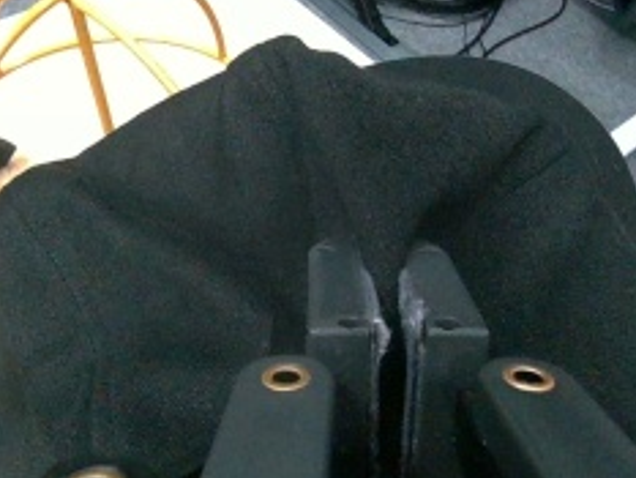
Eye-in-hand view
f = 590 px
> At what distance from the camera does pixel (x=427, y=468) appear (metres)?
Looks like 0.083 m.
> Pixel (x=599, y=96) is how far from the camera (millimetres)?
Pixel (x=599, y=96) sits about 1604 mm away.
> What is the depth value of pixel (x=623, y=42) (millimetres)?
1754 mm from the camera.
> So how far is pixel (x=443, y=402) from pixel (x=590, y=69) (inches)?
Around 71.6 in, point to point.
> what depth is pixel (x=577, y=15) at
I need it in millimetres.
The depth is 1805 mm.
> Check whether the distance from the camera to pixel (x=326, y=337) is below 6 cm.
no
